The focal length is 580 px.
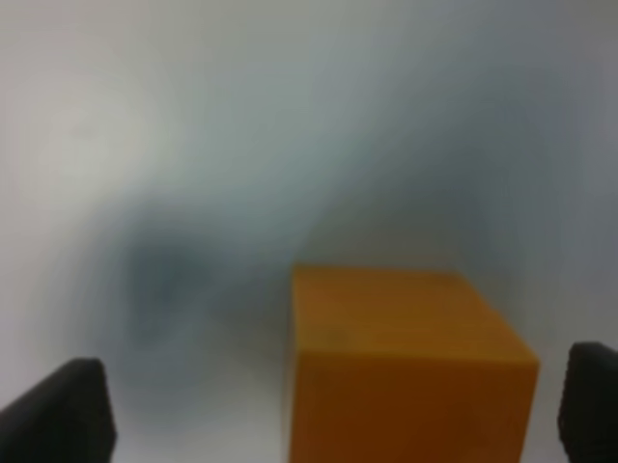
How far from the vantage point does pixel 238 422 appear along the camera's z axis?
5.42 inches

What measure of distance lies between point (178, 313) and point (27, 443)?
45 millimetres

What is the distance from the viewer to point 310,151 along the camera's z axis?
0.122m

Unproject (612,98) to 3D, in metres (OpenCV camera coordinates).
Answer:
(0.064, -0.029, 0.123)

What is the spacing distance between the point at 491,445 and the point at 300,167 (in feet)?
0.210

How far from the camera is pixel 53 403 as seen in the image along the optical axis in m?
0.097

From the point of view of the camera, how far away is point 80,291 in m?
0.127

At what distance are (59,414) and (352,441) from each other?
0.160 ft

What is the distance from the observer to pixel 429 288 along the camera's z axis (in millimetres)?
123

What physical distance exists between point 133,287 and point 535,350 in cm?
9.3

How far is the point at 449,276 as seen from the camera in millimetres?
131

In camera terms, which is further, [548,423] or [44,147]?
[548,423]

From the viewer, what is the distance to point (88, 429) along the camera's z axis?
0.355ft

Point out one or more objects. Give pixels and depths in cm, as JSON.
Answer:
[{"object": "orange block", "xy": [406, 367], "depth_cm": 9.2}]

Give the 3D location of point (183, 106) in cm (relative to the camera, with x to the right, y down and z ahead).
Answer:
(-2.5, -2.6, 11.8)

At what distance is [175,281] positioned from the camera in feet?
0.419

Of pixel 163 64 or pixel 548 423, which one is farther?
pixel 548 423

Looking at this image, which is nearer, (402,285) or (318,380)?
(318,380)
